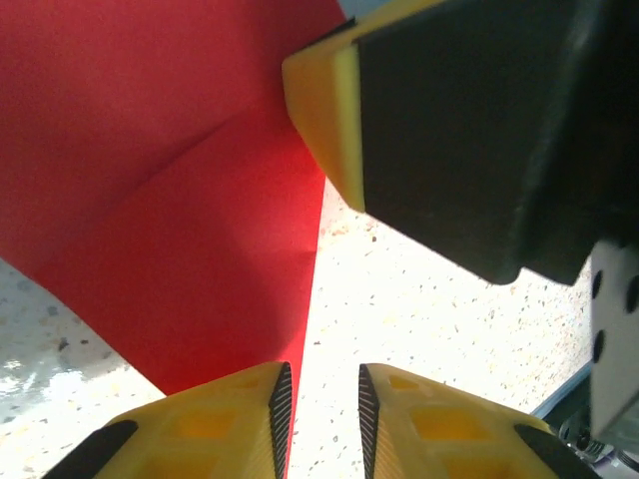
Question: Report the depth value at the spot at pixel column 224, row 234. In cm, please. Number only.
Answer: 10.4

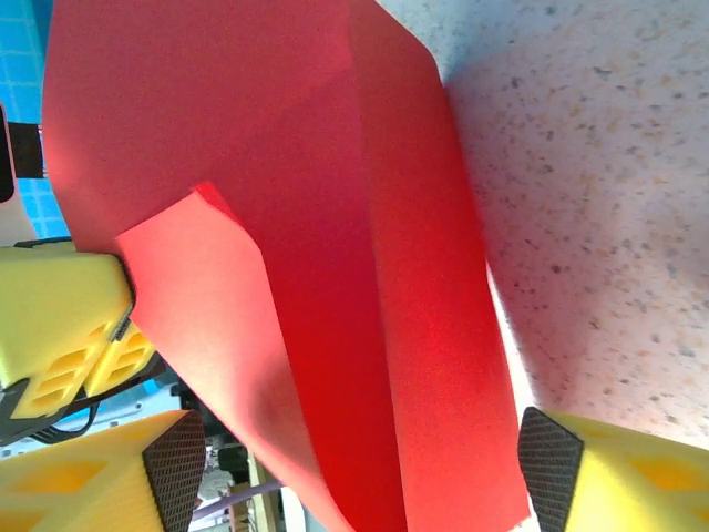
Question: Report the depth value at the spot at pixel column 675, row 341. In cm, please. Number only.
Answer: 12.1

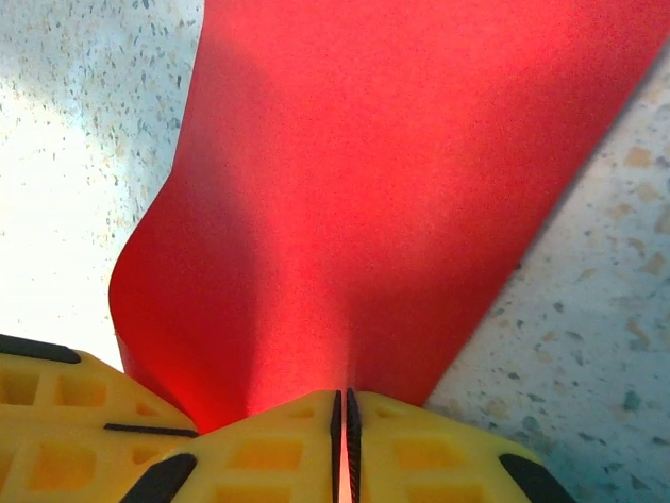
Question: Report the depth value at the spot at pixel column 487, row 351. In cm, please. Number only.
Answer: 7.3

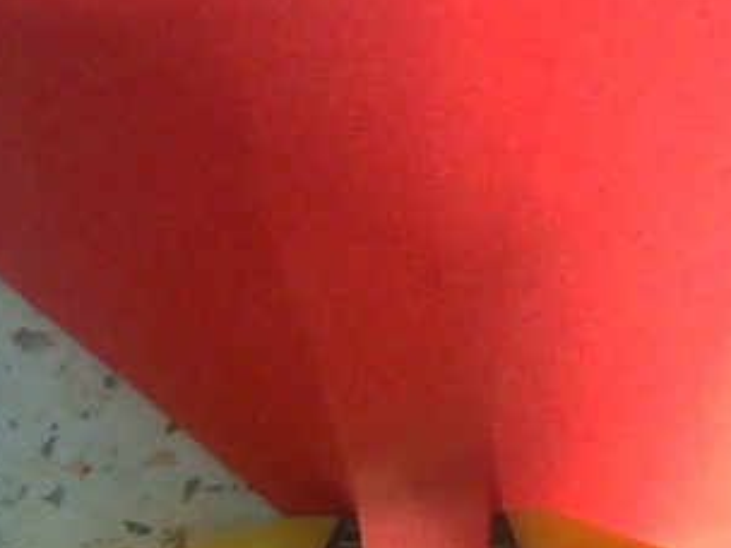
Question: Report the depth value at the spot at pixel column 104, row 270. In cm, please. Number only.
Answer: 7.4

